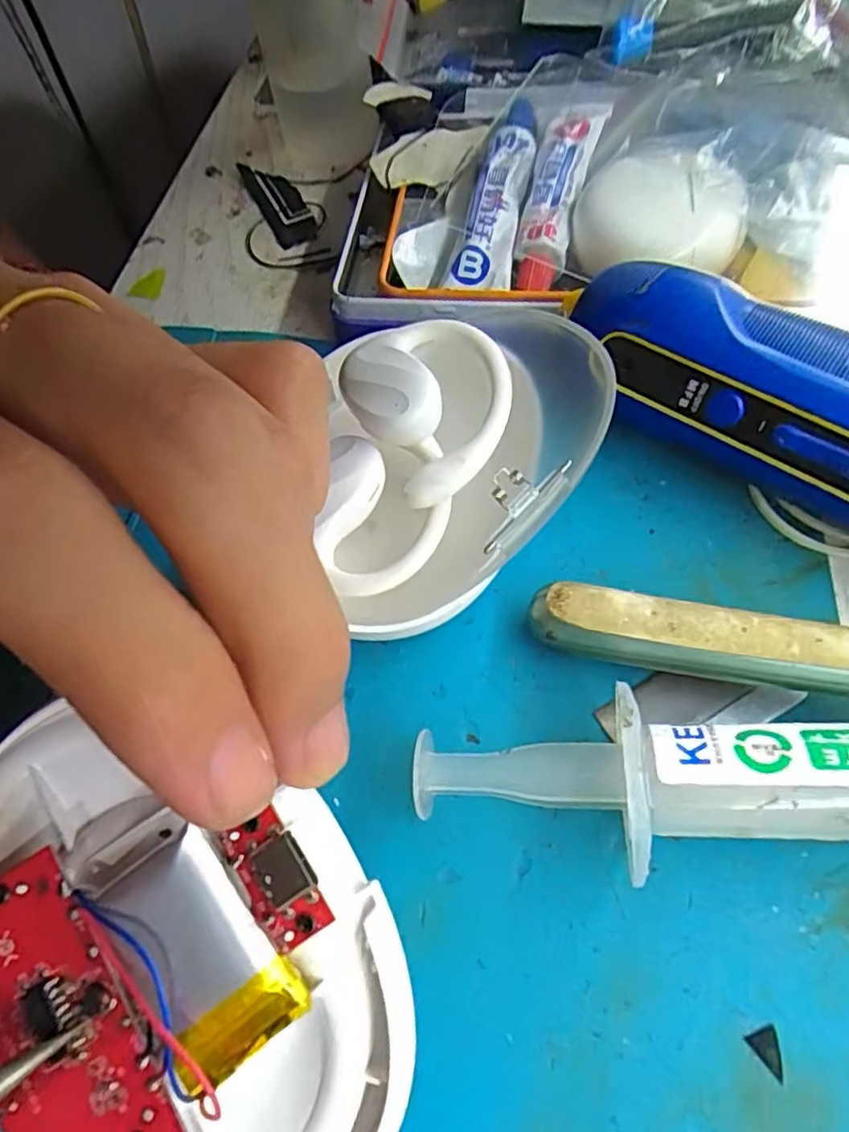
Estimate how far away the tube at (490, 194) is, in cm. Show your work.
Endpoints: (519, 98), (480, 289)
Physical size ~ 5.9 cm
Apparent size = sqrt((519 - 480)**2 + (289 - 98)**2) = 195 px
Focal length ~ 640 px
Distance = focal length * physical size / apparent size = 640 * 5.9 / 195 = 19.4 cm
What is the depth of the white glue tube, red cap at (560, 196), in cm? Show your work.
Endpoints: (583, 105), (526, 291)
Physical size ~ 5.9 cm
Apparent size = sqrt((583 - 526)**2 + (291 - 105)**2) = 195 px
Distance = focal length * physical size / apparent size = 640 * 5.9 / 195 = 19.4 cm
